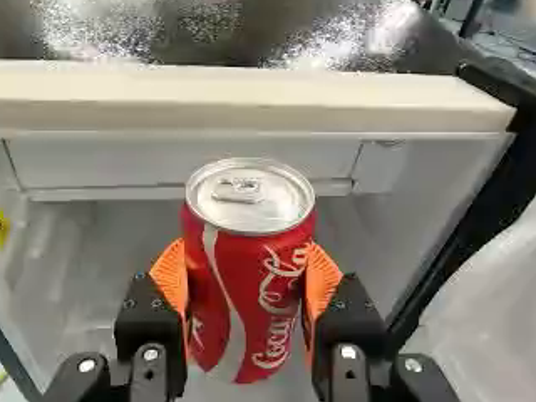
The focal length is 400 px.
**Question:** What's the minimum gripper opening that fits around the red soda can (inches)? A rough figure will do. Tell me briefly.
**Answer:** Around 2 in, I'd say.

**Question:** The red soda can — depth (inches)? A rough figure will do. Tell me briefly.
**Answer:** 7 in, roughly.

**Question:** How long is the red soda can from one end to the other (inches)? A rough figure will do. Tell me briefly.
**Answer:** Roughly 4 in.

